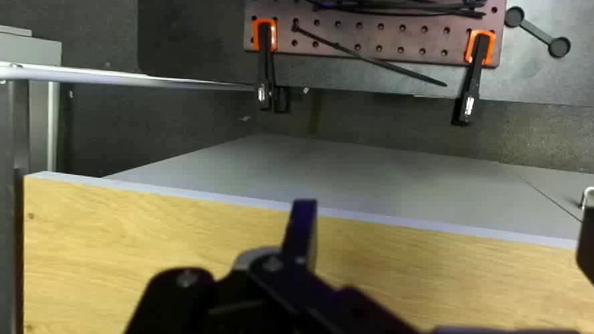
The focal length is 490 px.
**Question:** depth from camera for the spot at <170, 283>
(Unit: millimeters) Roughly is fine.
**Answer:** Somewhere near 109 millimeters.

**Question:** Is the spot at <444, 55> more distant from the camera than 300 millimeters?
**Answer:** yes

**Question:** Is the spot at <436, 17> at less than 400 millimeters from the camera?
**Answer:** no

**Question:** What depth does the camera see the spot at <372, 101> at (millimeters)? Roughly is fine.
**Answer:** Depth: 1235 millimeters.

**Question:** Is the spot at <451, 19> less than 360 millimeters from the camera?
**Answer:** no

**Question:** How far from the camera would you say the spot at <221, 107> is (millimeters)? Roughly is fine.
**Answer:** I'd say 1336 millimeters.

